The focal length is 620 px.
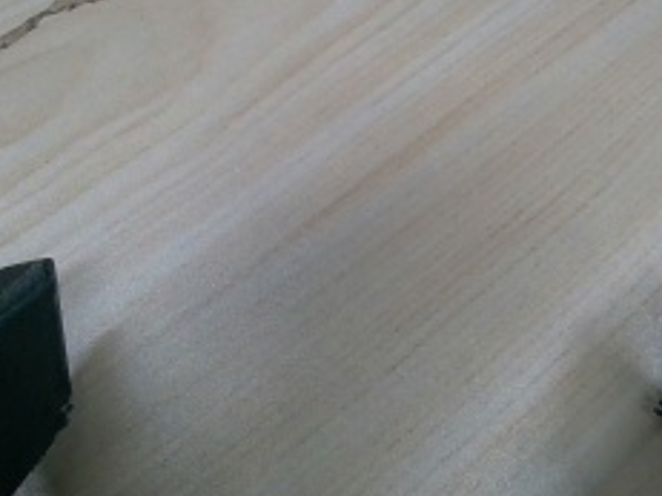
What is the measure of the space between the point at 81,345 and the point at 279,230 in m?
0.041

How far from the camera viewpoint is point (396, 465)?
0.101 m

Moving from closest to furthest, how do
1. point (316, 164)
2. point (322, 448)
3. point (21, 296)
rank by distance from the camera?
1. point (21, 296)
2. point (322, 448)
3. point (316, 164)

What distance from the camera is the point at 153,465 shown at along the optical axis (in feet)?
0.328

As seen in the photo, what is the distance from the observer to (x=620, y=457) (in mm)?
103

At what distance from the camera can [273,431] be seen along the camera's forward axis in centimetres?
10.3

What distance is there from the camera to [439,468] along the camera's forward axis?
0.101 meters

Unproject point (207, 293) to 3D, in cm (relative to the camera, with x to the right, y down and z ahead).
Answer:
(-2.2, 0.8, 11.3)

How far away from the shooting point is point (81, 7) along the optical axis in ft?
0.462

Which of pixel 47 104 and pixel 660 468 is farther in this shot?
pixel 47 104

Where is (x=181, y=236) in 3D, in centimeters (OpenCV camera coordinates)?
(-2.8, -0.2, 11.7)

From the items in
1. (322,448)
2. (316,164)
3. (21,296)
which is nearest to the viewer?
(21,296)

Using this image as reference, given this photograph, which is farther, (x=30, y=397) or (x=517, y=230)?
(x=517, y=230)

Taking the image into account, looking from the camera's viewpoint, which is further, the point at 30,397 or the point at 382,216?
the point at 382,216

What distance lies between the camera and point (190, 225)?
0.388ft

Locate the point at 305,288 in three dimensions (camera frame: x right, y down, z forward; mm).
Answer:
(-5, 7, 114)

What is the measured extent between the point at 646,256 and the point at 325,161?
0.209 feet

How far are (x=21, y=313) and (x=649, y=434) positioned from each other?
98mm

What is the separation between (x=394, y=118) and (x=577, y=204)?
0.040m

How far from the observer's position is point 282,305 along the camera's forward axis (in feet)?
0.368

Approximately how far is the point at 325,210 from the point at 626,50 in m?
0.079

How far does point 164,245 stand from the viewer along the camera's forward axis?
4.59 inches
